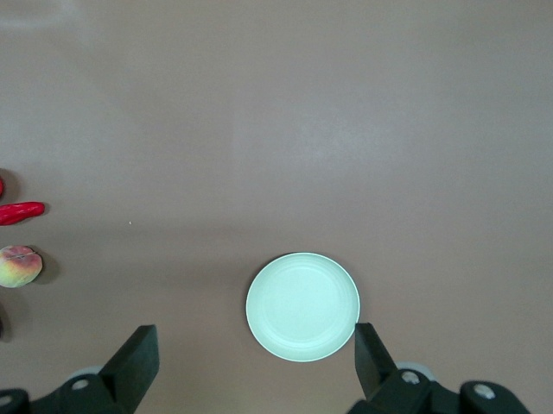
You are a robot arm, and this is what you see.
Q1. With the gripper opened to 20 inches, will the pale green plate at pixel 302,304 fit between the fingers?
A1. Yes.

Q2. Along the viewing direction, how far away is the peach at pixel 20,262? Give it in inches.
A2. 24.4 inches.

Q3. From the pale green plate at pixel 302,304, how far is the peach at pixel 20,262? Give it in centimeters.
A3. 54.2 centimeters.

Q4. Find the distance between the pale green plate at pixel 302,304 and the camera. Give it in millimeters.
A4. 667 millimeters.

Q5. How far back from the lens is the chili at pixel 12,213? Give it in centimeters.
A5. 62.3 centimeters.

